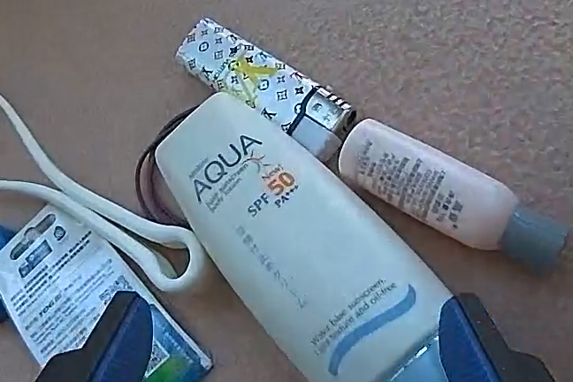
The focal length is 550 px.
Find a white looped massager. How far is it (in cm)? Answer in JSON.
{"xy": [61, 197], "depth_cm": 22.3}
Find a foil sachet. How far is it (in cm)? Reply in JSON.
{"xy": [87, 299], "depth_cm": 20.0}
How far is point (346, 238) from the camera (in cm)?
15.1
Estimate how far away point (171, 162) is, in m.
0.188
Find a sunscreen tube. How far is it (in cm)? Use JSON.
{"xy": [304, 281], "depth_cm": 14.8}
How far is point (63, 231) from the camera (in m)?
0.224
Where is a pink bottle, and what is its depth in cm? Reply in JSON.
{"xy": [446, 197], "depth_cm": 15.0}
